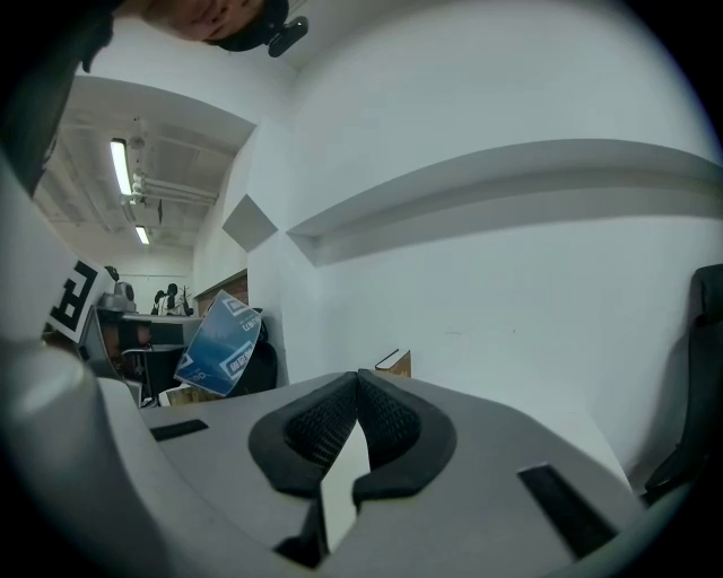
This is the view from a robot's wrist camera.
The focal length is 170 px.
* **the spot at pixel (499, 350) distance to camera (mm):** 391
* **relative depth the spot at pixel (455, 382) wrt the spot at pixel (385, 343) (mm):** -137
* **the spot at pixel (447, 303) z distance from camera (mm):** 479
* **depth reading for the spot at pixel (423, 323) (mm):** 522
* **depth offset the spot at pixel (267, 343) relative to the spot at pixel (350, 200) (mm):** 87
